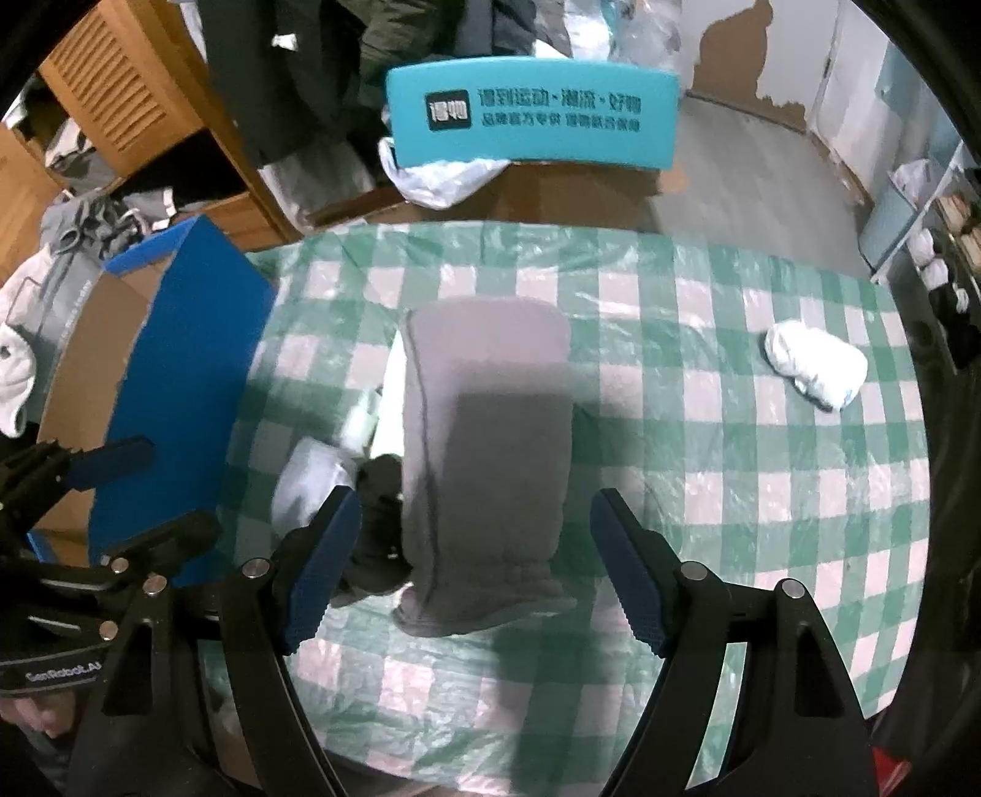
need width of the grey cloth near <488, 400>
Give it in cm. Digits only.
8.8
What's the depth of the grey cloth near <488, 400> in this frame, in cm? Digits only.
20.6
